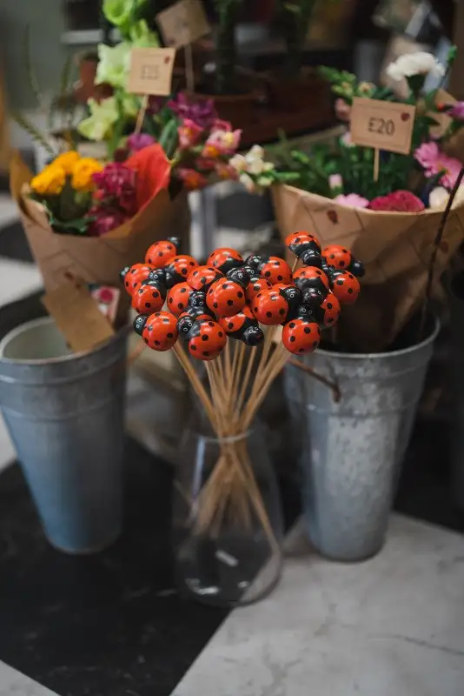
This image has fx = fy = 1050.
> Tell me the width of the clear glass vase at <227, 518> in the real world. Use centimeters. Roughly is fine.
about 13 cm
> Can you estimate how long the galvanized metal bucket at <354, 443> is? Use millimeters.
about 240 mm
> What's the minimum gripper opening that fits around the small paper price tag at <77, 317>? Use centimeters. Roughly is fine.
about 5 cm
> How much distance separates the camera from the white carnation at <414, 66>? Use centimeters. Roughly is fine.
about 116 cm
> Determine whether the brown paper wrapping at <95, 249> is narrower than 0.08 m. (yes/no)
no
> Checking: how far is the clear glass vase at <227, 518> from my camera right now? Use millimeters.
about 1282 mm
